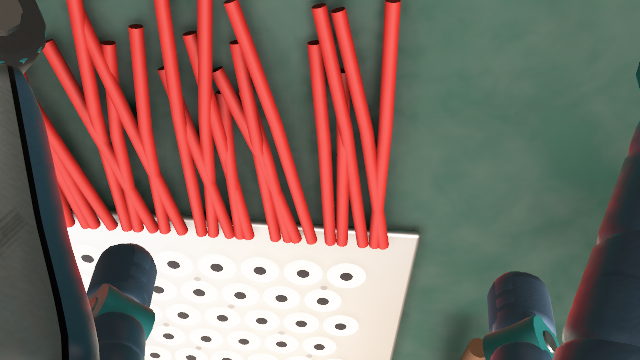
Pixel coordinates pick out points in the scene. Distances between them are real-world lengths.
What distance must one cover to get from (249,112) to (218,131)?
2.8 centimetres

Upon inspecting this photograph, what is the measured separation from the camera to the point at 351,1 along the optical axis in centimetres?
38.5

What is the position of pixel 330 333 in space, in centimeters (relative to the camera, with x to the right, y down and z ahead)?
(1.1, 15.8, 61.9)

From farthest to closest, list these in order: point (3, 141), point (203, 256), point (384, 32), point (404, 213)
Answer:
point (203, 256) → point (404, 213) → point (384, 32) → point (3, 141)

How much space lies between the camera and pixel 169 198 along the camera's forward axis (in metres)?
0.49

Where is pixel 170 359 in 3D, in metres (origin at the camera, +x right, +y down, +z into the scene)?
(-0.166, 0.200, 0.670)

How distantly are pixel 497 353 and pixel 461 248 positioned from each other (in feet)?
1.34

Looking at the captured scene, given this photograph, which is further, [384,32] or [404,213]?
[404,213]

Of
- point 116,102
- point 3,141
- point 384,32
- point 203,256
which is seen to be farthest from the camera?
point 203,256

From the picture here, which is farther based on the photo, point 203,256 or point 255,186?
point 203,256

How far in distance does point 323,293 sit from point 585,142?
0.882ft

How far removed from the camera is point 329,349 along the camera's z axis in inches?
25.16

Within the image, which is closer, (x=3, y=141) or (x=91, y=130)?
(x=3, y=141)

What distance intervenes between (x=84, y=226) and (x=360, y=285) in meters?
0.25

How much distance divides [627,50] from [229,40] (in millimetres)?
265

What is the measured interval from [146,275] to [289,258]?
1.293 ft

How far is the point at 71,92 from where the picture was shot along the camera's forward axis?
1.396ft

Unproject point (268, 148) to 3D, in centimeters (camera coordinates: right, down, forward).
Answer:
(-3.8, -2.3, 44.9)

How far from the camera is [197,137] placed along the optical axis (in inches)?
17.54

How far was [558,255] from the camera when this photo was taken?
0.54 m

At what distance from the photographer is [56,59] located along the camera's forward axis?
0.41 m

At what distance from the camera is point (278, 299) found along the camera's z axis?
58.3 cm

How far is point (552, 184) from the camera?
480 millimetres
